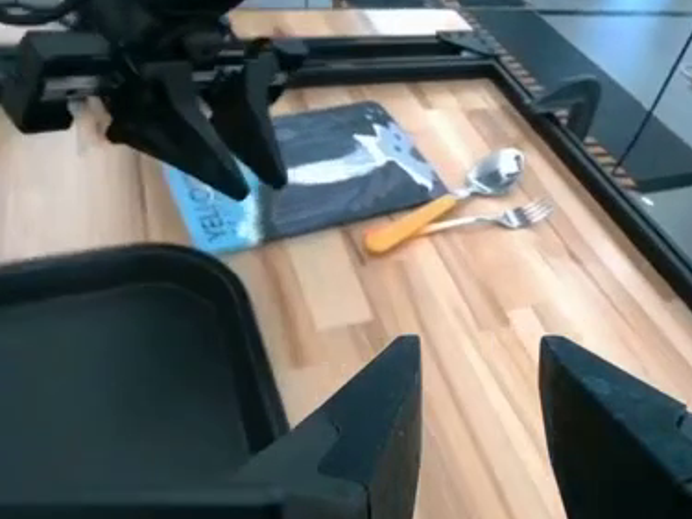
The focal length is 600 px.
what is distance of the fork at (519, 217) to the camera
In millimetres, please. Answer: 520
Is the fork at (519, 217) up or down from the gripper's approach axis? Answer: down
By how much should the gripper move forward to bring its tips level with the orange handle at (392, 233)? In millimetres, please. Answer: 350
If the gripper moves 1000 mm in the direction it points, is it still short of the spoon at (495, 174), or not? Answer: nope
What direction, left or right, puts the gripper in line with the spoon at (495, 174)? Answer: right
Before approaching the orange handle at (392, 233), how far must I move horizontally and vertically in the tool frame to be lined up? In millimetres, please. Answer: 41 left, 94 down
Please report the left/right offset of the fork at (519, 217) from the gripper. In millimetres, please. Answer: 66 right
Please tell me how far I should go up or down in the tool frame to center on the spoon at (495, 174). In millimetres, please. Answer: 65 down
